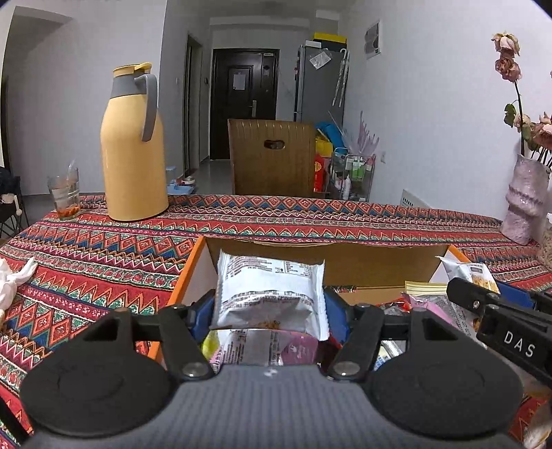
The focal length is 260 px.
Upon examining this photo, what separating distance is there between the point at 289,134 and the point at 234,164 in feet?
0.91

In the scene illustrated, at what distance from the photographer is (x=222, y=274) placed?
0.15 m

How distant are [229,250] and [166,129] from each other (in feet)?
9.11

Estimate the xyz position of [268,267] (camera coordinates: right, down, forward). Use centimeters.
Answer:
(-0.2, 2.2, 15.2)

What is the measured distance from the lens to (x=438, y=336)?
77 mm

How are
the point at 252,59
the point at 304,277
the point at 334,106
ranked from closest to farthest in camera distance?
the point at 304,277, the point at 334,106, the point at 252,59

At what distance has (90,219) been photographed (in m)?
0.46

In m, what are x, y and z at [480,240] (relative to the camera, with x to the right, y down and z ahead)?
(0.500, 0.024, 0.471)

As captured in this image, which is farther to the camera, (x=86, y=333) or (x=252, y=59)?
(x=252, y=59)

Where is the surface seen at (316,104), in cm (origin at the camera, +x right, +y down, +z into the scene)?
(51.0, -143.7, 266.8)

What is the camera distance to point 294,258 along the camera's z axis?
293 mm

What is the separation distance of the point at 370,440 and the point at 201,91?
449.8 centimetres

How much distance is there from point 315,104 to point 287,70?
6.293ft

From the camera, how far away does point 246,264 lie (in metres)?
0.15

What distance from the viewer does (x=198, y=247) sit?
252mm

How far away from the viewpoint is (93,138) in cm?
226.0

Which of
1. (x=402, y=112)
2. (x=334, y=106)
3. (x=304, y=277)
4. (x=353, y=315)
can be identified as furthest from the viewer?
(x=334, y=106)

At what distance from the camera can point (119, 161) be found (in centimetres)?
40.9

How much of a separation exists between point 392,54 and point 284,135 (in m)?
1.23

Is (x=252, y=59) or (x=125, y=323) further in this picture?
(x=252, y=59)

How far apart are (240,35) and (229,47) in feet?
0.96

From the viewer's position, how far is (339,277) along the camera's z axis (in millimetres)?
307

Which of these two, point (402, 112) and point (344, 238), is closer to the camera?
point (344, 238)
